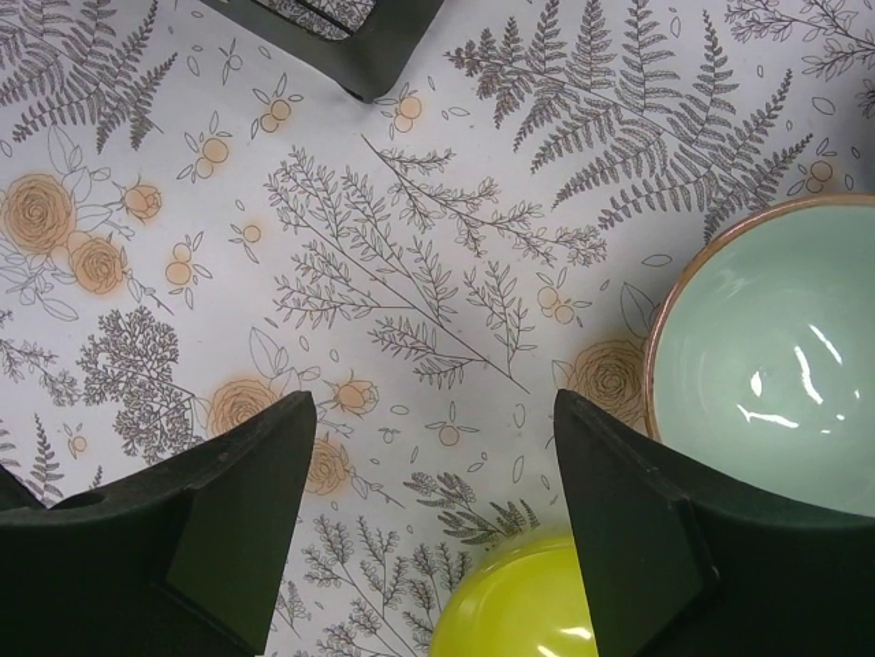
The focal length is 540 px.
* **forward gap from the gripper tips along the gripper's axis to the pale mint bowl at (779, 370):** 4.3 centimeters.
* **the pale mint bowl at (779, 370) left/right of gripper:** Right.
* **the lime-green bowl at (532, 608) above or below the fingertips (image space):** Below.
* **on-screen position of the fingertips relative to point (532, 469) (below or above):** Above.
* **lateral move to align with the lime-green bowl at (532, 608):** Right 4.1 centimeters.
